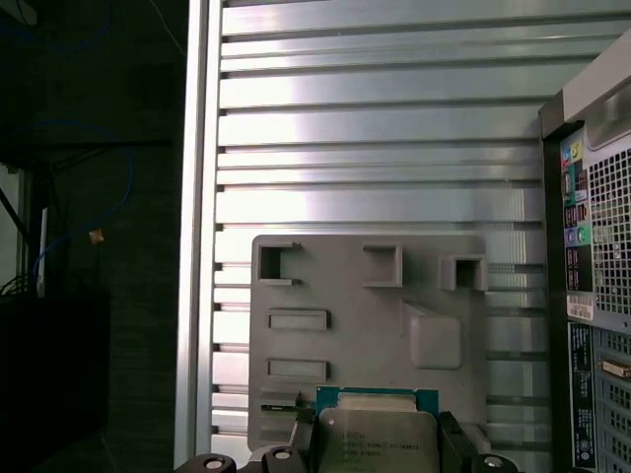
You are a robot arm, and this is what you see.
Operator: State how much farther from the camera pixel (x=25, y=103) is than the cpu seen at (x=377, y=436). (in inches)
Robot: roughly 49.4 inches
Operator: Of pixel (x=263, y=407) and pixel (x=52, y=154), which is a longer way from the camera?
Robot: pixel (x=52, y=154)
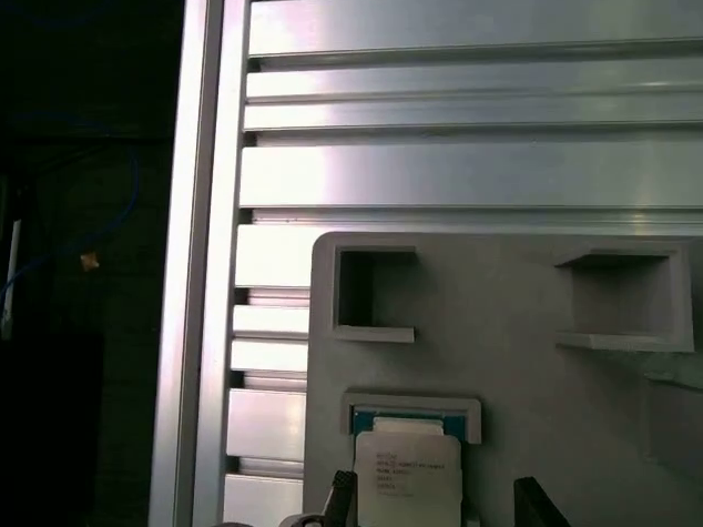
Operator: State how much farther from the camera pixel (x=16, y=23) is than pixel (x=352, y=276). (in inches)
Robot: roughly 41.2 inches
